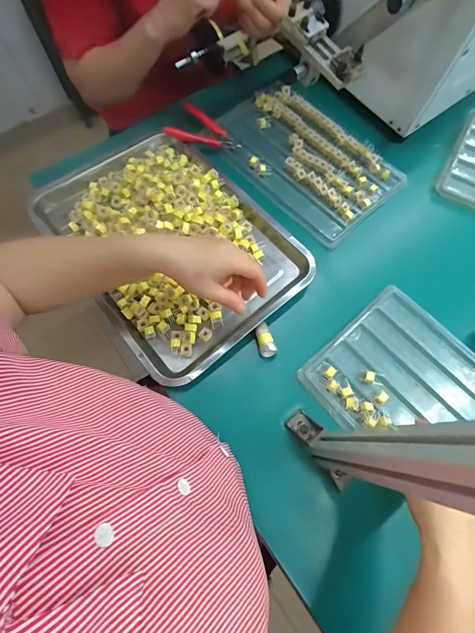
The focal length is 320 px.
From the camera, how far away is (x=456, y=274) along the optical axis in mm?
621

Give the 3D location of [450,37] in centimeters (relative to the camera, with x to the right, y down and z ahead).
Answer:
(28.6, -37.6, 42.8)

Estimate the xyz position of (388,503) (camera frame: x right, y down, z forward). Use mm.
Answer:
(180, 224, 380)

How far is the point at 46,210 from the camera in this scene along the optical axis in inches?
19.15

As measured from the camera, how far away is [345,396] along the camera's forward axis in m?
0.411

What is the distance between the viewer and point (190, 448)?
12.97 inches

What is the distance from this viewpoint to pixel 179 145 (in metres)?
0.547

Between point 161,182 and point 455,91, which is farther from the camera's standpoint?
point 455,91

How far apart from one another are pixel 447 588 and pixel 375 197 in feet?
1.659

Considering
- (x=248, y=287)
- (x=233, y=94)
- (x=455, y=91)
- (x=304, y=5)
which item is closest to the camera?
(x=248, y=287)

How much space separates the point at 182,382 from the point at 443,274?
55.3cm

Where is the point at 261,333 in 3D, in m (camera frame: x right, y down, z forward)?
(0.033, 0.023, 0.435)

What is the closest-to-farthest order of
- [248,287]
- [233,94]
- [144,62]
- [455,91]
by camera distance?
[248,287]
[144,62]
[455,91]
[233,94]

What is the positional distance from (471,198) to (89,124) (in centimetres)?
155.6

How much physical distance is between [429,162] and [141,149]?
1.682 feet

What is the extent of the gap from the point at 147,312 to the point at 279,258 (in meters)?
0.212

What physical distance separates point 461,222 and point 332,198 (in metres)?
0.254

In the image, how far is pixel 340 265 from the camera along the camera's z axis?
0.673 metres

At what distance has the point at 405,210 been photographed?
0.581 metres

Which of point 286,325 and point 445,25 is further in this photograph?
point 286,325

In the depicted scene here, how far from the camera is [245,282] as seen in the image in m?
0.383

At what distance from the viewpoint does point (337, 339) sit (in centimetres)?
44.6

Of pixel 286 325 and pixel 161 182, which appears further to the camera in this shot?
pixel 286 325
